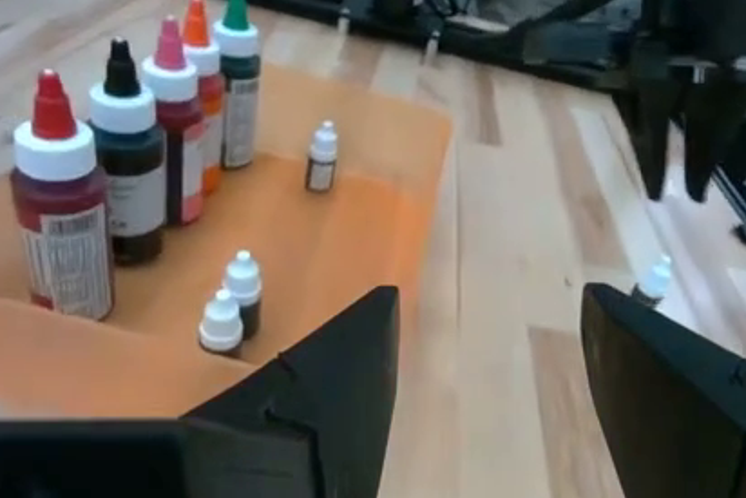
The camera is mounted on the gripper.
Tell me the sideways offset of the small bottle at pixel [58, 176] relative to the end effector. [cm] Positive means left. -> 16.3
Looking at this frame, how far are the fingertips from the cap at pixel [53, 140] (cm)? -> 20.7
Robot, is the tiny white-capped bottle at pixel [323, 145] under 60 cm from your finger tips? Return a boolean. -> True
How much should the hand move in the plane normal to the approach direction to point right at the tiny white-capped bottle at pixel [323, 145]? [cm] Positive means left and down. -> [9.2, 3.9]
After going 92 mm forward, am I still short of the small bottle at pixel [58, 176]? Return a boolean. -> True
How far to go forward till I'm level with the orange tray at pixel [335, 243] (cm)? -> 25.2
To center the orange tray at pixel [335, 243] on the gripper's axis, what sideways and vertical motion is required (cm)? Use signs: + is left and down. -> [8.0, 9.3]
